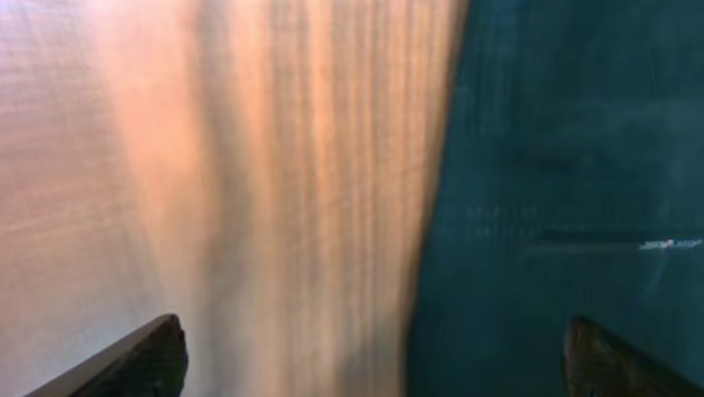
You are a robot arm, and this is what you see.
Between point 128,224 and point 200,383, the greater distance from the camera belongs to point 200,383.
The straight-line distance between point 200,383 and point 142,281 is 4.6 centimetres.
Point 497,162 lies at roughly 16.4 centimetres from the camera.
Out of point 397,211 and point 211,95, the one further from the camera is point 397,211.
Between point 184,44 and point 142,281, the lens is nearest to point 184,44.
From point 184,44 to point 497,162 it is 11.1 centimetres.
